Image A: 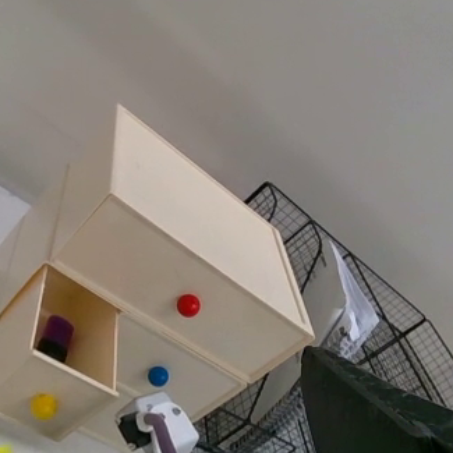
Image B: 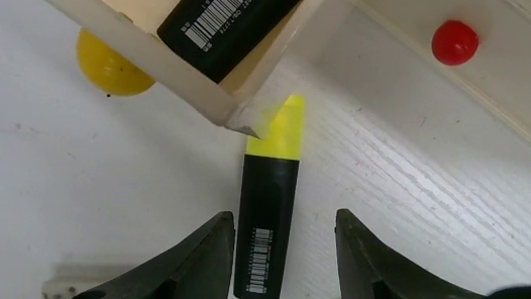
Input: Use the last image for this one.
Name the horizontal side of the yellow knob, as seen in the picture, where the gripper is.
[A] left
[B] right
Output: B
